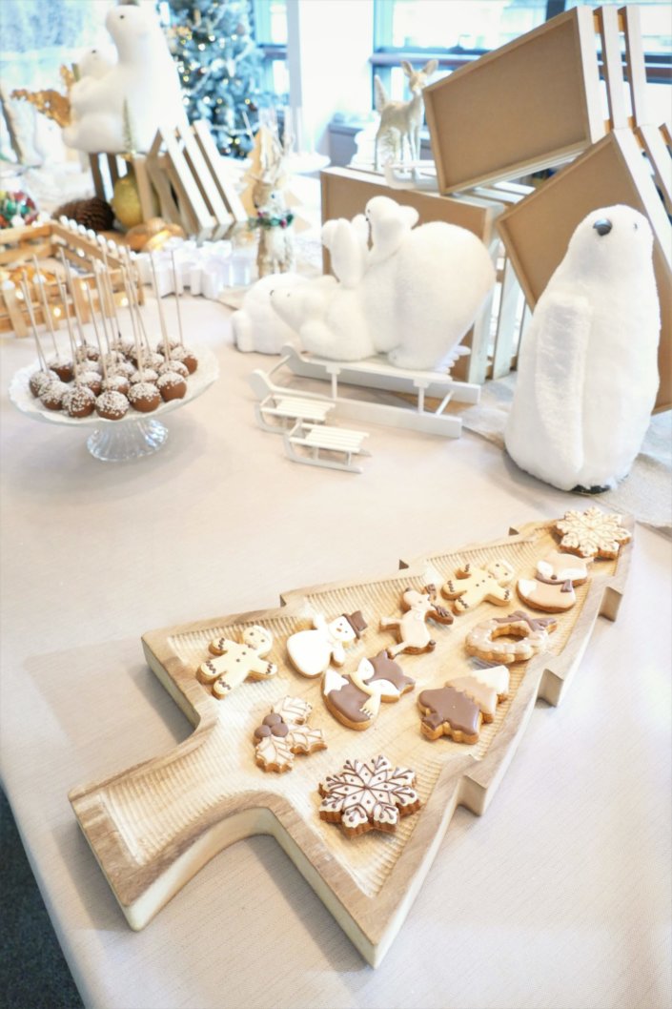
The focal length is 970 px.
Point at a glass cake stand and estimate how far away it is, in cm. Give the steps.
Position in the image: (131, 424)
Endpoints: (23, 413), (211, 384)
Span in the image = √((211 − 23)² + (413 − 384)²) = 190 px
Physical span ≈ 25.4 cm
Depth = focal length × physical span / span in the image = 970 × 25.4 / 190 = 129.7 cm
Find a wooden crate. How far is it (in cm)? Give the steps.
Position in the image: (572, 204)
Endpoints: (562, 170), (671, 405)
Span in the image = √((671 − 562)² + (405 − 170)²) = 259 px
Physical span ≈ 33.4 cm
Depth = focal length × physical span / span in the image = 970 × 33.4 / 259 = 125.1 cm
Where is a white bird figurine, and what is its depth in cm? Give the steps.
Position in the image: (589, 359)
Endpoints: (563, 489), (620, 205)
Span in the image = √((620 − 563)² + (489 − 205)²) = 290 px
Physical span ≈ 34.4 cm
Depth = focal length × physical span / span in the image = 970 × 34.4 / 290 = 115.1 cm
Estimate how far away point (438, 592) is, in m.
1.000
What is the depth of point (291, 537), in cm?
115.6
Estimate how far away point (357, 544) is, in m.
1.141
